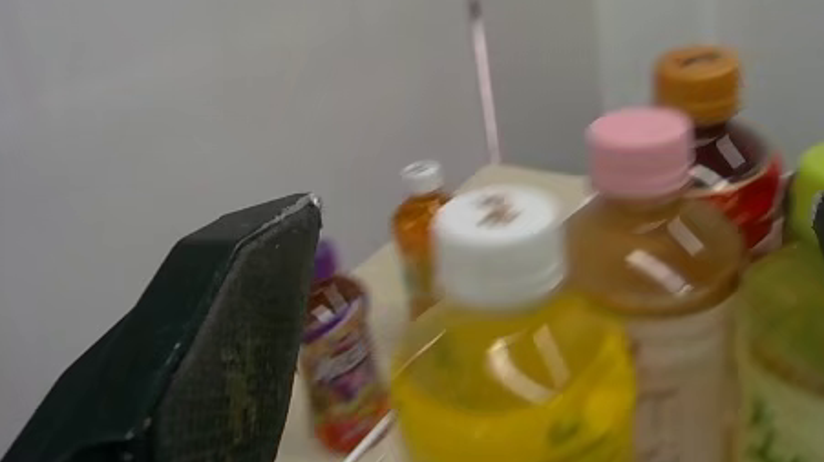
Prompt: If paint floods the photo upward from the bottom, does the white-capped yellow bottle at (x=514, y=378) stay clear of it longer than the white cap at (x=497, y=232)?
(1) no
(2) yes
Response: 1

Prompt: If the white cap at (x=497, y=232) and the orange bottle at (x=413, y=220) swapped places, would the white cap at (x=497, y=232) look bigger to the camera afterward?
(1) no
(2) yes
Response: 1

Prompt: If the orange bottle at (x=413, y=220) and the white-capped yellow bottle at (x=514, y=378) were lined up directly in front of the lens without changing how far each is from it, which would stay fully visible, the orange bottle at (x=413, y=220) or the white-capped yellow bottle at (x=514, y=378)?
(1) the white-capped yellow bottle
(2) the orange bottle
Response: 1

